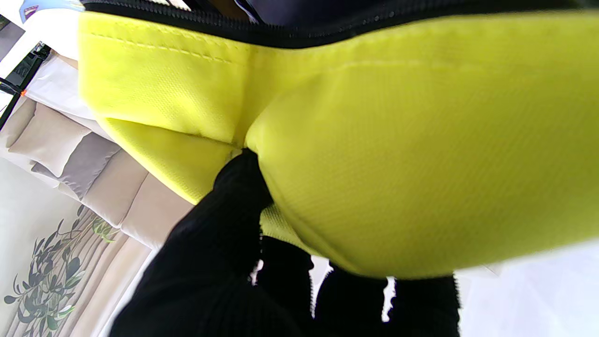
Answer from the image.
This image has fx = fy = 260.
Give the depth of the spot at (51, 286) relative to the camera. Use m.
0.637
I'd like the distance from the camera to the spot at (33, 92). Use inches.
33.5
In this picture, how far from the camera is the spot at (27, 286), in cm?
64.8
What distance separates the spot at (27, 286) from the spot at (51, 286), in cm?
7.6
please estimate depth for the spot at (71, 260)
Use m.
0.655
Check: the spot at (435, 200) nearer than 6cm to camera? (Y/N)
N
